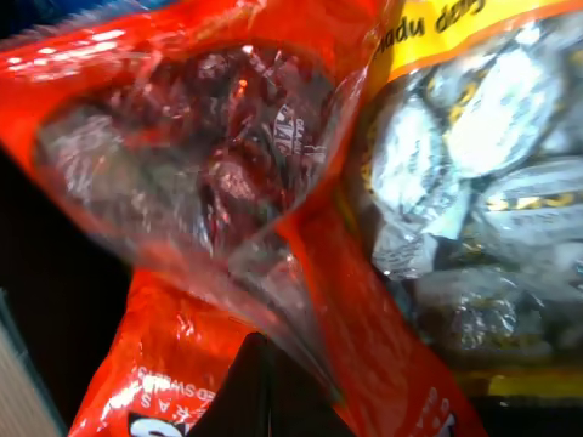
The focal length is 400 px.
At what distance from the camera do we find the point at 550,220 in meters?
0.08

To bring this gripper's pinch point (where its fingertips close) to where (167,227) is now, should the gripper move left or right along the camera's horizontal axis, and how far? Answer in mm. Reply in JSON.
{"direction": "left", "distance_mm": 21}

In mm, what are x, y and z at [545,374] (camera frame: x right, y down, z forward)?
(61, 37, 99)

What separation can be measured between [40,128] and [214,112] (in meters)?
0.04

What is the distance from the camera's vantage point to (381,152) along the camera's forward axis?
89 mm

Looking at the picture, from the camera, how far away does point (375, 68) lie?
8.4 centimetres

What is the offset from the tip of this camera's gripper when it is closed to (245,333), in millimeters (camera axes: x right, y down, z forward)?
(-4, -6, 1)

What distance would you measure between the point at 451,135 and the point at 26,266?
0.373 ft

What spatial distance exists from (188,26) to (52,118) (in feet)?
0.12

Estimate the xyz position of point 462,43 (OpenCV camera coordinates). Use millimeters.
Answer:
(32, -33, 77)

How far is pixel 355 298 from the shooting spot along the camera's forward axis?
9.2 centimetres

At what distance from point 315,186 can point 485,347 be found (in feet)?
0.19

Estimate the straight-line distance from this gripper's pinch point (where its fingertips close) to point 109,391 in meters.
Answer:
0.04

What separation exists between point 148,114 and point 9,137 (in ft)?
0.12

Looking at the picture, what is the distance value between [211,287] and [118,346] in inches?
1.45

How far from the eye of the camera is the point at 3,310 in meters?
0.10

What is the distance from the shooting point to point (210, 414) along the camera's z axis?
0.199 ft

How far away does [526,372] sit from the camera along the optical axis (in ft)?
0.33

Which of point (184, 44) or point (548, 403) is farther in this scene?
point (548, 403)

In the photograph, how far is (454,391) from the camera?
100 millimetres

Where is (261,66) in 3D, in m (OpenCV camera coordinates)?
(-0.006, -0.031, 0.080)

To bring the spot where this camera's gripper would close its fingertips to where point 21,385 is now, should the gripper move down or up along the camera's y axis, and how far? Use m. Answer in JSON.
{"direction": "down", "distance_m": 0.067}

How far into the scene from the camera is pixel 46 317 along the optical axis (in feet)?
0.35
